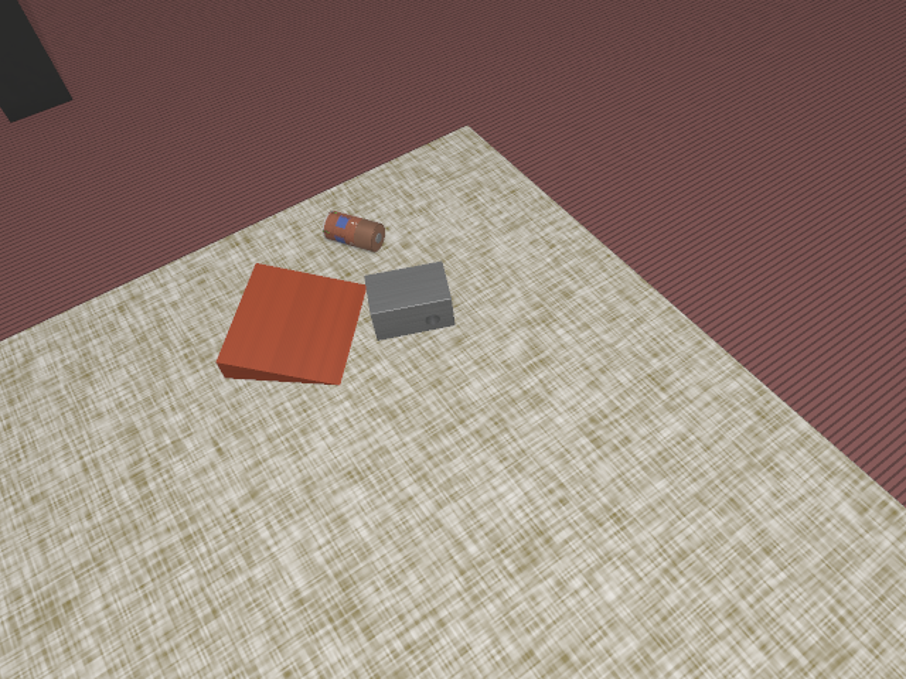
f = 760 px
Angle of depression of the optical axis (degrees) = 52
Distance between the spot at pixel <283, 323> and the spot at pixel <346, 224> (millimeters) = 136
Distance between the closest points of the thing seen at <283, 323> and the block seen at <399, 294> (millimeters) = 9
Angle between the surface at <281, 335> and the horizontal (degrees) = 13
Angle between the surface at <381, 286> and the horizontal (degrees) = 0
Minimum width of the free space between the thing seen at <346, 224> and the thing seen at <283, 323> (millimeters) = 42
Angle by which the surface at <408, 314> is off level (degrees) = 89
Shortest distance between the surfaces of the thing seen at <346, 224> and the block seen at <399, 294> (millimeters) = 65
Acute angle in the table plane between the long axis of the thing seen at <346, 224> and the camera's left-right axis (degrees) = 24
